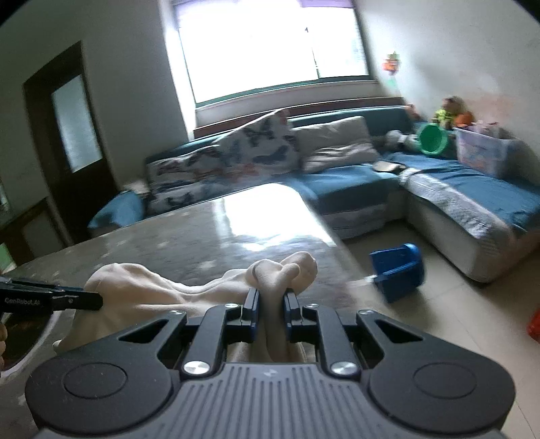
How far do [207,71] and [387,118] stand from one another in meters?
1.898

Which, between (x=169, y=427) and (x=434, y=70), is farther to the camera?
(x=434, y=70)

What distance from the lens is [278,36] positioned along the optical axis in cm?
211.2

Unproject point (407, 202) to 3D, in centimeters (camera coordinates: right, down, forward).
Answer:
(84.6, -20.8, 139.8)

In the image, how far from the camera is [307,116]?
1.915 metres

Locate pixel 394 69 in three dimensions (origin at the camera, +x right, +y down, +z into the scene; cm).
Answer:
(108.8, -147.9, 167.9)

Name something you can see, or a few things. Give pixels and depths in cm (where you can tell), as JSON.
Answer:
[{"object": "blue stool", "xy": [398, 270], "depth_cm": 94.9}, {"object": "green bucket", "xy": [434, 138], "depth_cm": 146.6}, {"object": "garment", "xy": [152, 290]}, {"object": "clear bin", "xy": [483, 152]}]

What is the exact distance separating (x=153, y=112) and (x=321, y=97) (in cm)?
169.5

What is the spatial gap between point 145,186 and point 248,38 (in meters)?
1.932

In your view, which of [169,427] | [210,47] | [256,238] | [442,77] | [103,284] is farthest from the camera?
[210,47]

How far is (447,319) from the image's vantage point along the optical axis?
33.40 inches

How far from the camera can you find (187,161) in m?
1.718

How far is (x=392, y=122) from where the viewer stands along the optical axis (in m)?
1.844

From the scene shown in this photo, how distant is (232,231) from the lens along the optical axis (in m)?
0.422

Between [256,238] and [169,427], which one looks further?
[256,238]

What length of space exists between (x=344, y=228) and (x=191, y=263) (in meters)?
1.215

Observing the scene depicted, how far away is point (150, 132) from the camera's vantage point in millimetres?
1802

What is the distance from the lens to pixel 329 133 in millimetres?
1734
